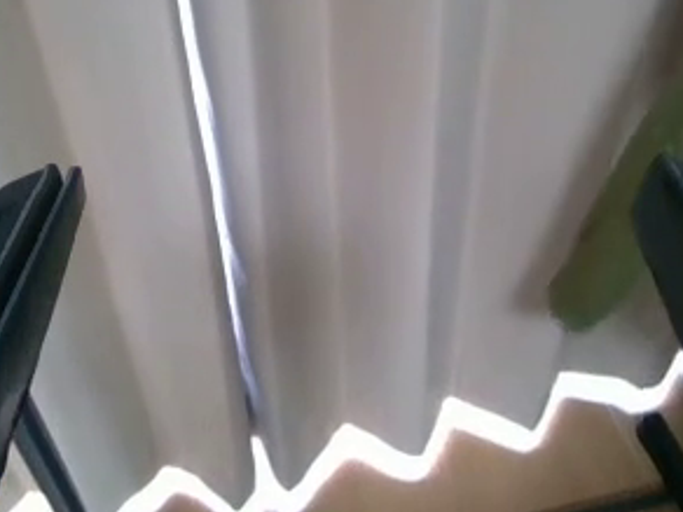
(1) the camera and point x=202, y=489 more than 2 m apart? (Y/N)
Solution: N
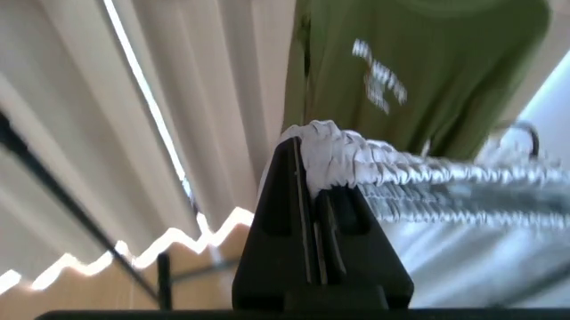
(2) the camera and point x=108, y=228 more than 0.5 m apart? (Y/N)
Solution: Y
